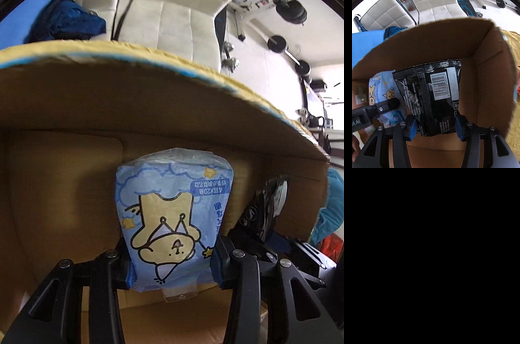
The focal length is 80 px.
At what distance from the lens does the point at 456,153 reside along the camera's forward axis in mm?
142

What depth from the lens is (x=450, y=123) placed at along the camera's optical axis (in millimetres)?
85

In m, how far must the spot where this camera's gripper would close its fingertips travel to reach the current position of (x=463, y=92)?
0.06

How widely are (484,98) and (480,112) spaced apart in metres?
0.04

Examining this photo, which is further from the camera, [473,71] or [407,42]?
[473,71]

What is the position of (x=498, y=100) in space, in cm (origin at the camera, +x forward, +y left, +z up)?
(6.4, -6.7, -1.6)

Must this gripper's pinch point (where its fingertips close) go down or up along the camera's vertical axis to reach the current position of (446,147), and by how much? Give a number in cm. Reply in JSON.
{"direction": "down", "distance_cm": 11.9}

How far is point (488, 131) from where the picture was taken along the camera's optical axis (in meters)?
0.05

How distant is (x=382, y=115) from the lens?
0.296ft

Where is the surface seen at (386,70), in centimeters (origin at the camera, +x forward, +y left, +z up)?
(15.0, 11.1, 3.2)

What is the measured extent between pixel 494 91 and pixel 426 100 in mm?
77

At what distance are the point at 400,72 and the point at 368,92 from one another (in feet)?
0.74

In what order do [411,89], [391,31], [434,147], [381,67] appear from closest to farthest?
[411,89]
[381,67]
[434,147]
[391,31]

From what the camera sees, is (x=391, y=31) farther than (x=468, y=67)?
Yes

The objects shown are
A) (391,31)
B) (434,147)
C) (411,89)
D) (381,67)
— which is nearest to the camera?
(411,89)

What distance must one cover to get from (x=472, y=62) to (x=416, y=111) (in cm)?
12.7

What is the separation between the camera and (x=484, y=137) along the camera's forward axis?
5.1 centimetres

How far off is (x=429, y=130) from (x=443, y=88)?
0.06 m

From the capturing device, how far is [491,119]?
0.08 meters

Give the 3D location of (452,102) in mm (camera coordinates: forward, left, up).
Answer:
(77, -17, -19)

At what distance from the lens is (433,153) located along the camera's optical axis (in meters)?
0.15

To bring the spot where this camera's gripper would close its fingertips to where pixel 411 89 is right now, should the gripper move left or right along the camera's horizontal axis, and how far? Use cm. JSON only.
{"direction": "left", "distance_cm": 2.4}

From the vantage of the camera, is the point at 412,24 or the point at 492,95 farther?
the point at 412,24

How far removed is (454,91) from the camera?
0.07 m

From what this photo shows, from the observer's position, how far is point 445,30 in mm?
63

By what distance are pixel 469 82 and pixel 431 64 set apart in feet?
0.32

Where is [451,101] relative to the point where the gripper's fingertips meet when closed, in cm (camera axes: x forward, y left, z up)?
(-5.1, -1.4, 2.4)
